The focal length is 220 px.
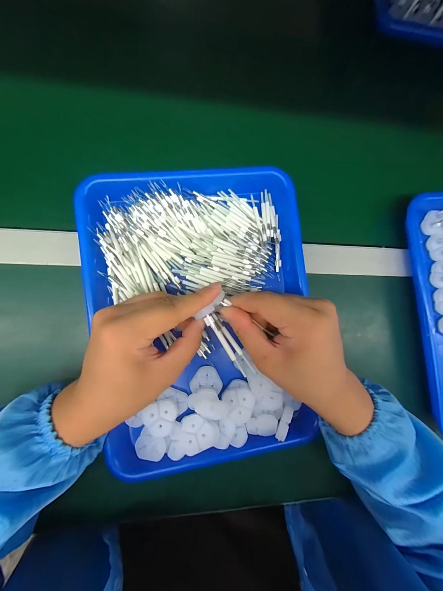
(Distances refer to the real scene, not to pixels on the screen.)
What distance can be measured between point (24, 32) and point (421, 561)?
4.287ft

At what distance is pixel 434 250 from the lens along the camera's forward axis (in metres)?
0.314

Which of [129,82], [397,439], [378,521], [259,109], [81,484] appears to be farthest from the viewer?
[129,82]

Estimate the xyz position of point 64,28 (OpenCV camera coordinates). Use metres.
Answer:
(-0.486, -0.828, 0.702)

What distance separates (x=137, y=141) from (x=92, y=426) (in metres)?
1.133

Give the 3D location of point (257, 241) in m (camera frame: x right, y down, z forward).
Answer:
(0.044, -0.066, 0.273)

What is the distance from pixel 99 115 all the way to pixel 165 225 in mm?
949

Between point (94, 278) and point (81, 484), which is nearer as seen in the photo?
point (94, 278)

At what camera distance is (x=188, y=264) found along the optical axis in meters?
0.267

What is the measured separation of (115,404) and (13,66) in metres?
1.019

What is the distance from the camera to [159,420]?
0.243 metres

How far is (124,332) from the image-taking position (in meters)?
0.157

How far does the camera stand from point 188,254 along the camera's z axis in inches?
10.26

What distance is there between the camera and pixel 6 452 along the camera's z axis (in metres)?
0.160

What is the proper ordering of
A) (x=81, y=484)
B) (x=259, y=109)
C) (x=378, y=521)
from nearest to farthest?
(x=378, y=521)
(x=81, y=484)
(x=259, y=109)

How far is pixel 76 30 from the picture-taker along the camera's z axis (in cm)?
72.4

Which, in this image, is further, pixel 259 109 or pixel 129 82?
pixel 129 82

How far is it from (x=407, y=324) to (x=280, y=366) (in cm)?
25.5

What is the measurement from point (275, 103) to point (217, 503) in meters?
0.952

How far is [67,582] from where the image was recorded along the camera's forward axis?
18.9 cm

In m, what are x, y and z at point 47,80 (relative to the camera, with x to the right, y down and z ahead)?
(-0.561, -0.694, 0.728)

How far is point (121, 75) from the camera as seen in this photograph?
2.868ft

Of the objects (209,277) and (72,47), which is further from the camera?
(72,47)
